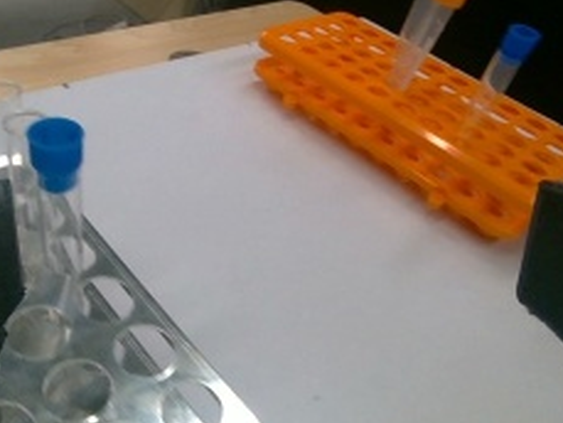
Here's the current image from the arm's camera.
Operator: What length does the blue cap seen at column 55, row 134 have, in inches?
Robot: 0.9 inches.
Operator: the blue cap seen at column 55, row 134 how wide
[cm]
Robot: 1.5 centimetres.
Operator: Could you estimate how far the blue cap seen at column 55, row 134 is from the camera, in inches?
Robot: 6.1 inches.
